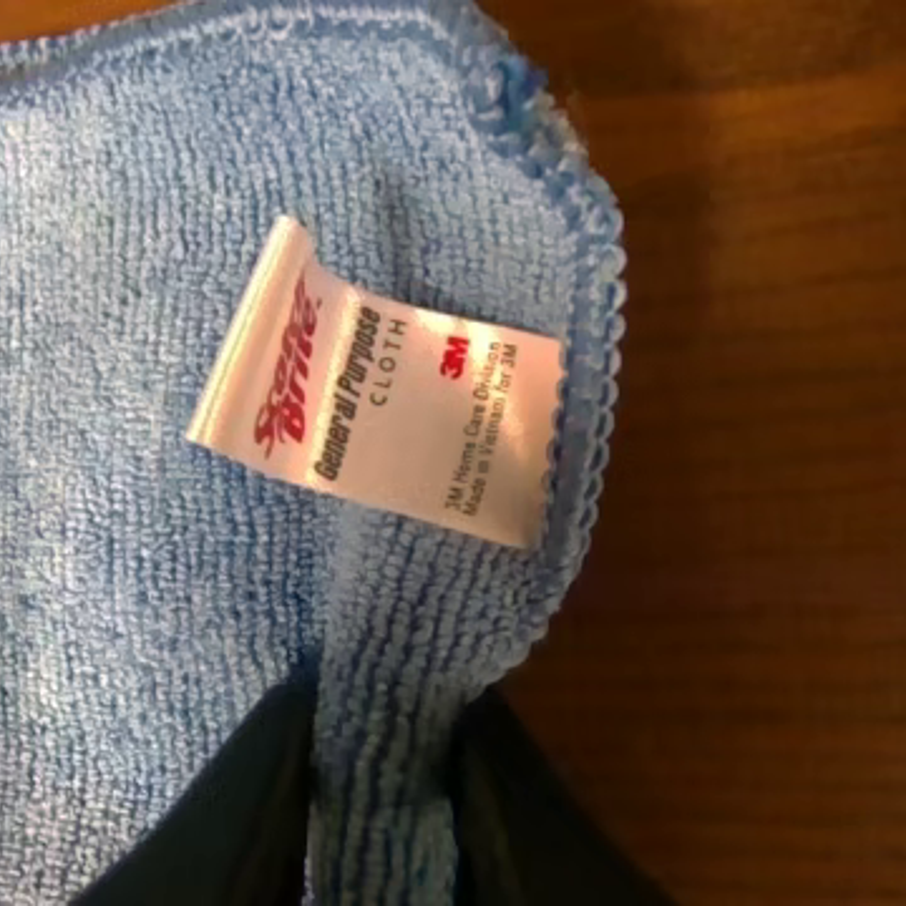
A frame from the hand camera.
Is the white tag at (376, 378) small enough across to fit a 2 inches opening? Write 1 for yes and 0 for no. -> 1
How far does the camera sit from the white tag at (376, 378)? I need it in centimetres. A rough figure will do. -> 9 centimetres
